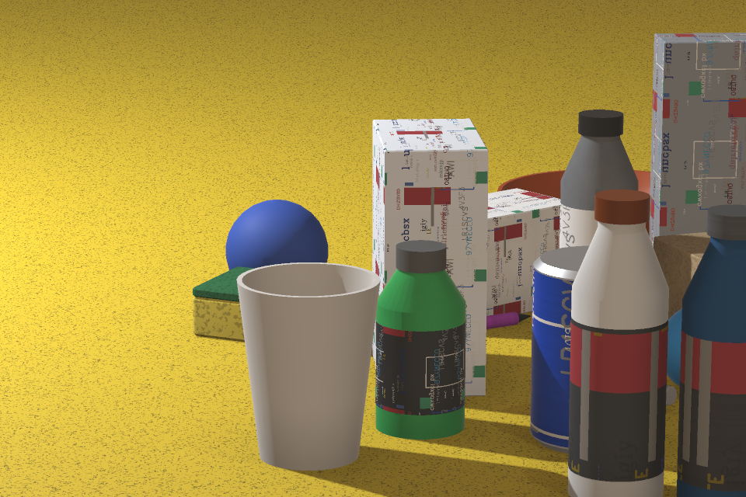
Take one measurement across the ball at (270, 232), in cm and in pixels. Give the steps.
True size ≈ 6.7 cm
Edge pixels: (227, 236), (323, 229)
Apparent size = √((323 − 227)² + (236 − 229)²) = 96 px
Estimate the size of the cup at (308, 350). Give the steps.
True size ≈ 12.5 cm
Edge pixels: (308, 262), (308, 470)
Apparent size = 470 − 262 = 208 px
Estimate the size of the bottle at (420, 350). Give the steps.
True size ≈ 11.8 cm
Edge pixels: (420, 240), (420, 439)
Apparent size = 439 − 240 = 199 px
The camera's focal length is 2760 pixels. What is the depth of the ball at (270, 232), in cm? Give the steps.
Distance from the camera = focal length × true size ÷ apparent size = 2760 × 6.7 ÷ 96 = 192.6 cm
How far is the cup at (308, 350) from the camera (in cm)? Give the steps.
Distance from the camera = focal length × true size ÷ apparent size = 2760 × 12.5 ÷ 208 = 165.9 cm
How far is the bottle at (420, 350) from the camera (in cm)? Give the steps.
Distance from the camera = focal length × true size ÷ apparent size = 2760 × 11.8 ÷ 199 = 163.7 cm
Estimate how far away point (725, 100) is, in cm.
195.0
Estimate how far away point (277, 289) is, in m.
1.611
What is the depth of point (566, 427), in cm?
159.8
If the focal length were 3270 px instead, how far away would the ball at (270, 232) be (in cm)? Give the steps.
Distance from the camera = focal length × true size ÷ apparent size = 3270 × 6.7 ÷ 96 = 228.2 cm
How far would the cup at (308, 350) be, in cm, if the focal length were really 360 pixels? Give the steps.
Distance from the camera = focal length × true size ÷ apparent size = 360 × 12.5 ÷ 208 = 21.6 cm
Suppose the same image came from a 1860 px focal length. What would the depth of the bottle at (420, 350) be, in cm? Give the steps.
Distance from the camera = focal length × true size ÷ apparent size = 1860 × 11.8 ÷ 199 = 110.3 cm
